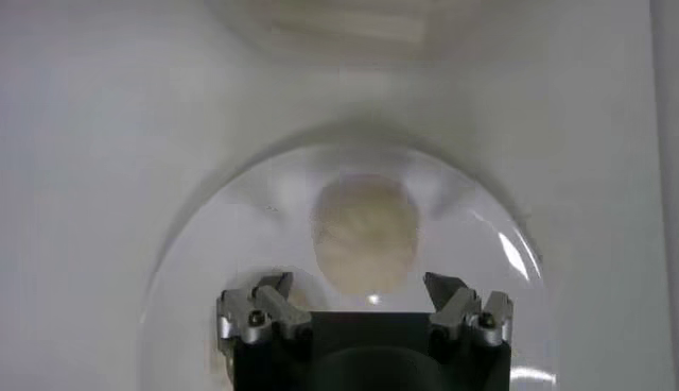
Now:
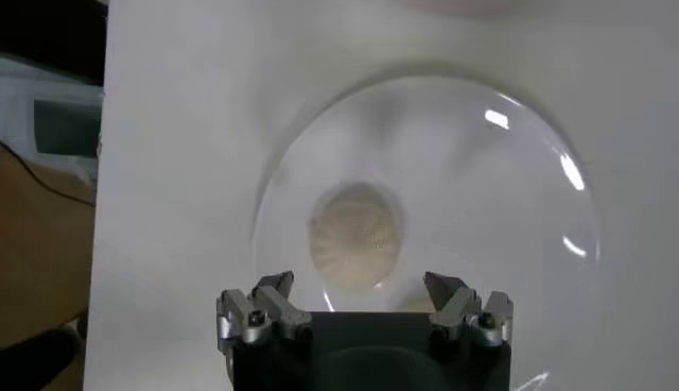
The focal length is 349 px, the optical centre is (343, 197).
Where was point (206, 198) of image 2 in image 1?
[81, 309]
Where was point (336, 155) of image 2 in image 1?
[234, 245]
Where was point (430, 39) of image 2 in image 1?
[335, 102]
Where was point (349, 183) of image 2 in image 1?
[254, 275]
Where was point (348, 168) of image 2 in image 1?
[250, 258]
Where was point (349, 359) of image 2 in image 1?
on the gripper
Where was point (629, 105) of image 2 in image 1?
[560, 155]
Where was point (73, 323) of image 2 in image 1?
out of view
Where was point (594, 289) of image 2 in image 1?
[552, 366]
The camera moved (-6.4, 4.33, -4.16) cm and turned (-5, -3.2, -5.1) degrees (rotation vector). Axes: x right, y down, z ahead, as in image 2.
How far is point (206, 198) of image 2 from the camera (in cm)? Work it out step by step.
Same point in image 1: (81, 309)
Lens distortion: small
Without the rotation = (81, 309) rotated by (5, 3.2, 5.1) degrees = (108, 251)
Disparity in x = 108 - 206 = -98 px
Pixels from centre = 108 - 343 = -235 px
Depth = (focal length * move right - pixels from centre * move ahead) / disparity = (349 * (-6.4) - (-235) * (-4.16)) / (-98) = (-2233.6 - 977.6) / (-98) = -3211.2 / (-98) = 32.8 cm
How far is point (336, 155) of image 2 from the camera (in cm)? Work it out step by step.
Same point in image 1: (234, 245)
Lens distortion: small
Without the rotation = (234, 245) rotated by (5, 3.2, 5.1) degrees = (253, 205)
Disparity in x = 253 - 336 = -83 px
Pixels from centre = 253 - 343 = -90 px
Depth = (focal length * move right - pixels from centre * move ahead) / disparity = (349 * (-6.4) - (-90) * (-4.16)) / (-83) = (-2233.6 - 374.4) / (-83) = -2608 / (-83) = 31.4 cm
